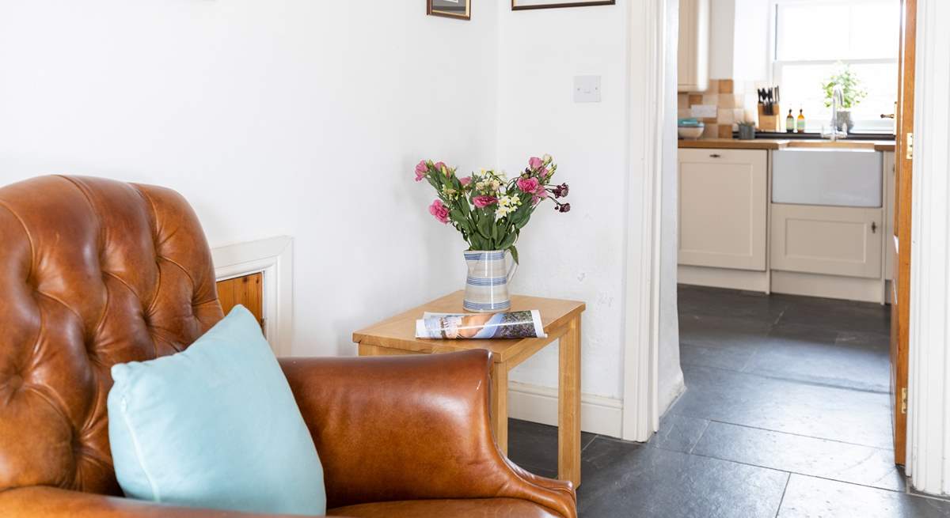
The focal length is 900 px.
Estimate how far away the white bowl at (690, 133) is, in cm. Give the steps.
Edges: (677, 132), (703, 132)
Actual size ≈ 16.8 cm
Size in pixels = 703 − 677 = 26 px
Distance from the camera = focal length × actual size ÷ size in pixels = 900 × 16.8 ÷ 26 = 581.5 cm
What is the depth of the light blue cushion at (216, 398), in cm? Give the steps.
Edges: (108, 437), (313, 437)
Actual size ≈ 28.3 cm
Size in pixels = 313 − 108 = 205 px
Distance from the camera = focal length × actual size ÷ size in pixels = 900 × 28.3 ÷ 205 = 124.2 cm
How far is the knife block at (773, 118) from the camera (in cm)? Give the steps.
Edges: (773, 104), (773, 131)
Actual size ≈ 18.8 cm
Size in pixels = 131 − 104 = 27 px
Distance from the camera = focal length × actual size ÷ size in pixels = 900 × 18.8 ÷ 27 = 626.7 cm
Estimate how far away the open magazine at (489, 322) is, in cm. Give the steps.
Edges: (415, 327), (542, 324)
Actual size ≈ 31.4 cm
Size in pixels = √((542 − 415)² + (327 − 324)²) = 127 px
Distance from the camera = focal length × actual size ÷ size in pixels = 900 × 31.4 ÷ 127 = 222.5 cm
